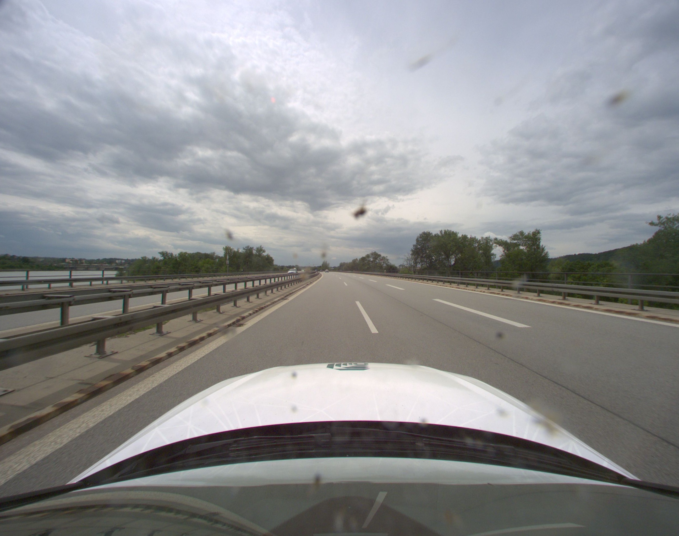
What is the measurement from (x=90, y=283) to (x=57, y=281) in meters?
2.52

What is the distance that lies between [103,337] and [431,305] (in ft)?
32.1

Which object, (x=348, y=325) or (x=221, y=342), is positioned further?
(x=348, y=325)

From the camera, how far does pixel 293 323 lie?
7.26 metres

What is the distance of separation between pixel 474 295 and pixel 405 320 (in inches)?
316

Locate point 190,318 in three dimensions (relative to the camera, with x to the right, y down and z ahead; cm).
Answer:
(-423, 142, 697)

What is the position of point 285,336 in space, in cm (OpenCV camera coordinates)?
(-136, 159, 584)

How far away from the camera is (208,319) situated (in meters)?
7.04

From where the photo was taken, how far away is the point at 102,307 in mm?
7977

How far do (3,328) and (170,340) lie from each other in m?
3.46

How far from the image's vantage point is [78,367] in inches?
143

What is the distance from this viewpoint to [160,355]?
4.41m

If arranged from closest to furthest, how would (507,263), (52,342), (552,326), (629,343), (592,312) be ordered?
(52,342) < (629,343) < (552,326) < (592,312) < (507,263)

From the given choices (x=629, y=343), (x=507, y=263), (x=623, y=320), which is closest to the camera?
(x=629, y=343)

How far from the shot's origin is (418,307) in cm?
972

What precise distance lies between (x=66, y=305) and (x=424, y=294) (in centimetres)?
1376

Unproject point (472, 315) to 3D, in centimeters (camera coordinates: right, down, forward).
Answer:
(405, 152, 804)

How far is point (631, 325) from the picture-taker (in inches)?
244

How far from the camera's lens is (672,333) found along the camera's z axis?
215 inches

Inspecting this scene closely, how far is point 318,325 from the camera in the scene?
7.01 m

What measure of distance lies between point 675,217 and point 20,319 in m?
128

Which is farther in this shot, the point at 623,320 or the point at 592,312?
the point at 592,312
